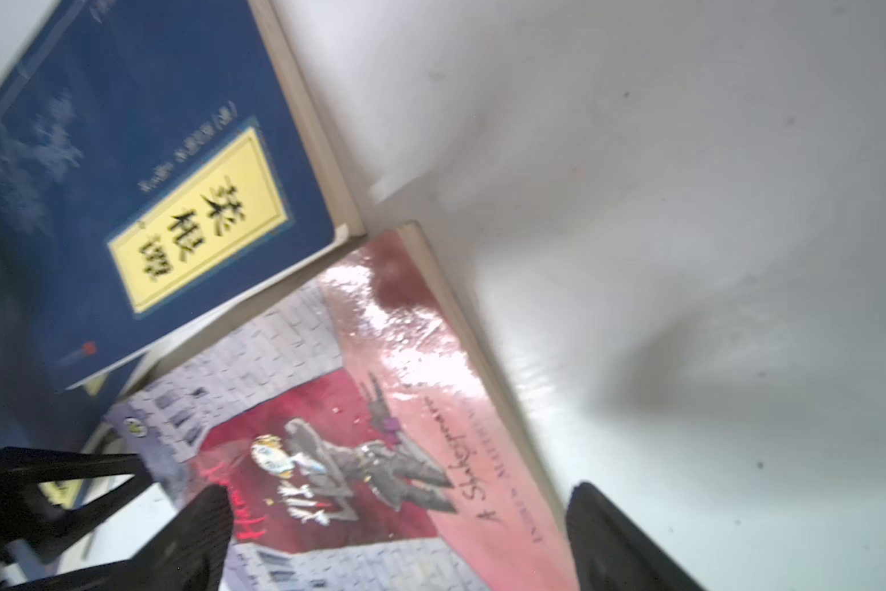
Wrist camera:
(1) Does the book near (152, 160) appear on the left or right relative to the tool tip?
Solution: It's left for the book near (152, 160).
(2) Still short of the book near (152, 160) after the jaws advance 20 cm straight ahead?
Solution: No.
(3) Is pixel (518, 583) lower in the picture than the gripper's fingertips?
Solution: Yes.
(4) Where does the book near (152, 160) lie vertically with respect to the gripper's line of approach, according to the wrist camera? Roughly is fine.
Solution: A correction of 6 cm up.
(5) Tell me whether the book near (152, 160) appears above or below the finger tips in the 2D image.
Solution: In the 2D image, the book near (152, 160) is above the finger tips.
